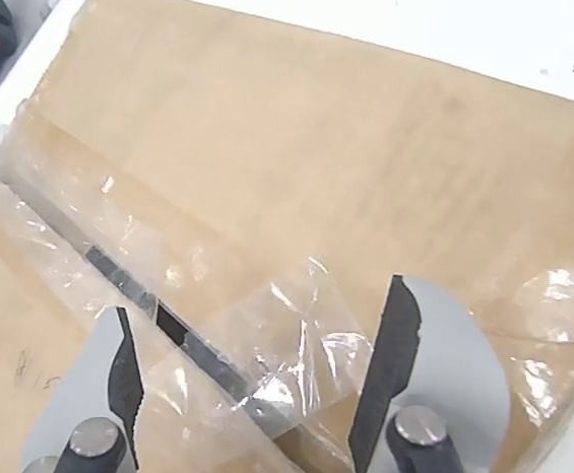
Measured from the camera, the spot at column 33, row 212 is 24.1 cm away.
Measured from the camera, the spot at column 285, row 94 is 18.8 cm away.
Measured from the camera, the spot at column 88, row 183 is 22.9 cm away.
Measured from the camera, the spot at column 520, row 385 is 11.4 cm away.
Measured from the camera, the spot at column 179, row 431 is 15.2 cm away.
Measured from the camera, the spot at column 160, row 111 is 22.3 cm away.
